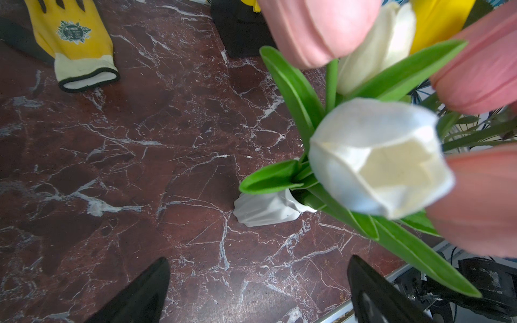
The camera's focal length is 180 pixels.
<question>If both were the same real size, which would look bigger in the photo: the white vase at pixel 273,207 or the green stem at pixel 331,77?
A) the white vase
B) the green stem</question>
<answer>B) the green stem</answer>
<question>Suppose you tipped the photo onto its side so its top edge faced right. Which of the white vase at pixel 273,207 or the green stem at pixel 331,77 would sit nearer the left edge?
A) the green stem
B) the white vase</question>
<answer>B) the white vase</answer>
